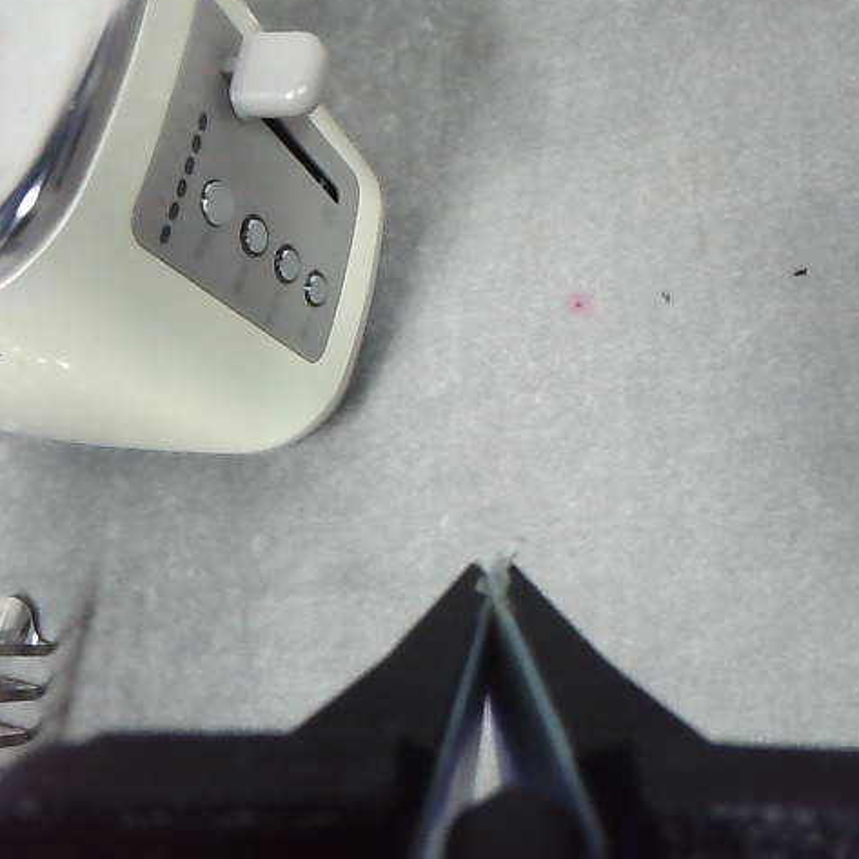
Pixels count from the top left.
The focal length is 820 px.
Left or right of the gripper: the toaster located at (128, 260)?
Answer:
left
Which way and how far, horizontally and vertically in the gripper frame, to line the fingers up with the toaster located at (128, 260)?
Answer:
left: 4.1 inches, up: 1.3 inches
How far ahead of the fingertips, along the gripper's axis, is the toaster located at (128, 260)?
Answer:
4.4 inches
